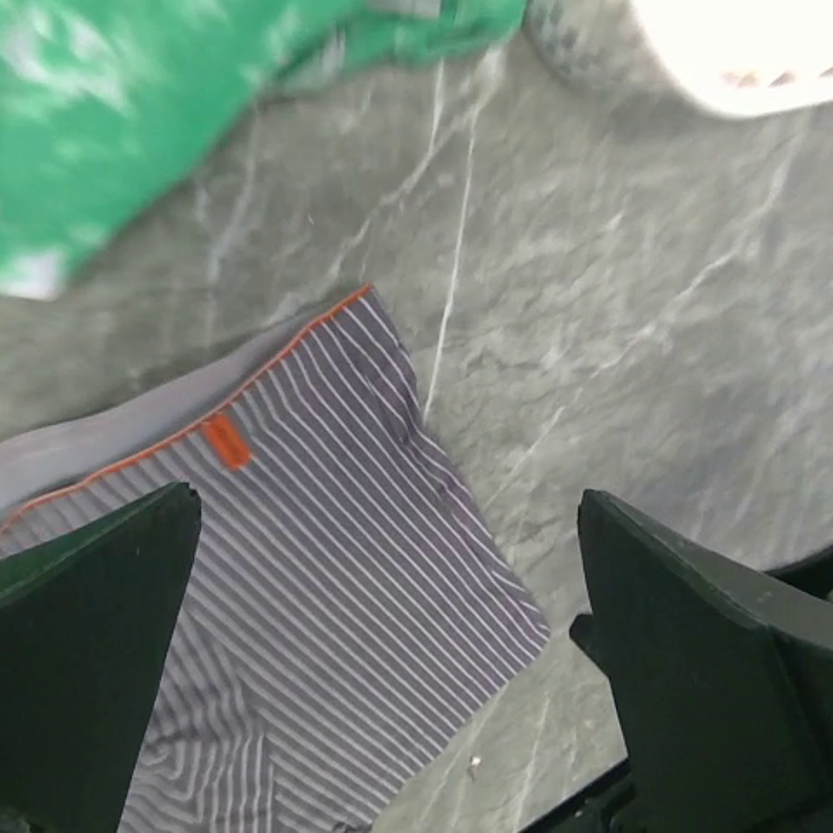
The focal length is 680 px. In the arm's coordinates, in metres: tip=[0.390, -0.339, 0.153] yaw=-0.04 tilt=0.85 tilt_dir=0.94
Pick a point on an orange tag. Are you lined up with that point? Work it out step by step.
Orange tag: at (217, 429)
Going straight down, the gripper lands at: (211, 402)
Offset right in the image ≈ 0.001 m
Offset up in the image ≈ -0.010 m
Image right, in the arm's axes = (cos(yaw), sin(yaw)) = (cos(-0.04), sin(-0.04)) = (0.999, -0.040)
Image up, in the arm's axes = (-sin(yaw), cos(yaw)) = (0.040, 0.999)
Move = offset right × image right + offset up × image up = 0.001 × (0.999, -0.040) + (-0.010) × (0.040, 0.999) = (0.001, -0.010) m
Goal = tip + move = (0.390, -0.339) + (0.001, -0.010) = (0.391, -0.349) m
Length of the move = √(0.001² + (-0.010)²) = 0.010 m
Lined up (within 0.02 m)? 0.010 < 0.02, so yes
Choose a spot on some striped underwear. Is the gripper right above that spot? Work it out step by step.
Striped underwear: at (356, 615)
Going straight down, the gripper lands at: (211, 402)
Offset right in the image ≈ 0.063 m
Offset up in the image ≈ -0.109 m
Image right, in the arm's axes = (cos(yaw), sin(yaw)) = (cos(-0.04), sin(-0.04)) = (0.999, -0.040)
Image up, in the arm's axes = (-sin(yaw), cos(yaw)) = (0.040, 0.999)
Move = offset right × image right + offset up × image up = 0.063 × (0.999, -0.040) + (-0.109) × (0.040, 0.999) = (0.059, -0.111) m
Goal = tip + move = (0.390, -0.339) + (0.059, -0.111) = (0.449, -0.450) m
Length of the move = √(0.059² + (-0.111)²) = 0.126 m
Lined up (within 0.02 m)? 0.126 ≥ 0.02, so no
